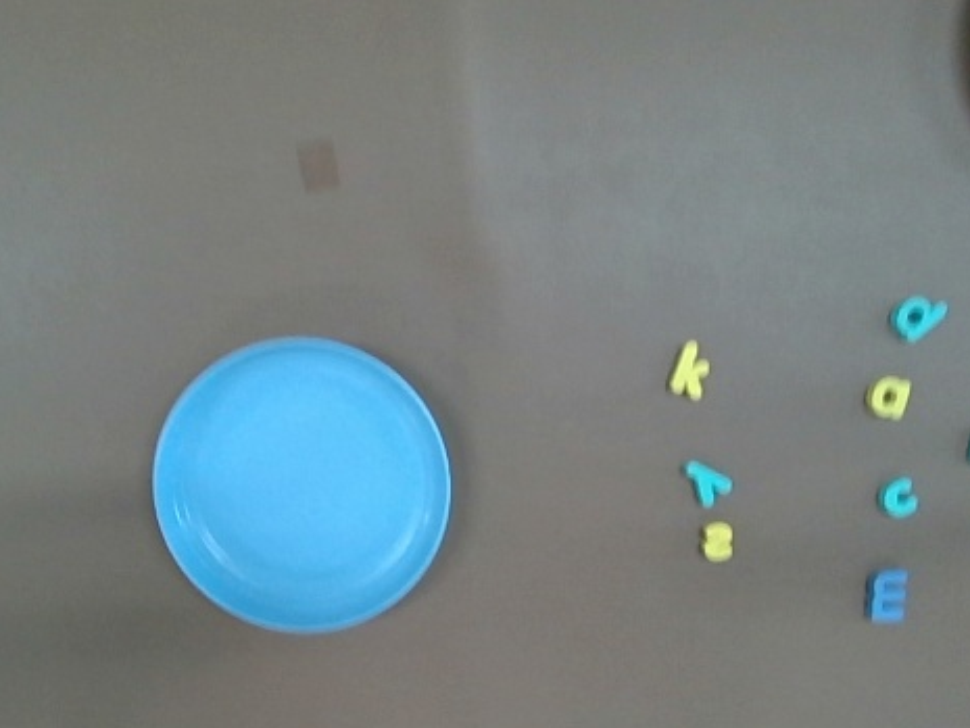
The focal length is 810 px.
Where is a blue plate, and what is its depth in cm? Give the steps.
Location: (299, 464)
Edges: (155, 484), (449, 484)
Size in the image = 449 − 155 = 294 px
True size ≈ 19.6 cm
Depth = focal length × true size ÷ size in the image = 810 × 19.6 ÷ 294 = 54.0 cm
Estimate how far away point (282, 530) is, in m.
0.562
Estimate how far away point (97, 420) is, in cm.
55.2
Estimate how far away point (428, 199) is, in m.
0.530
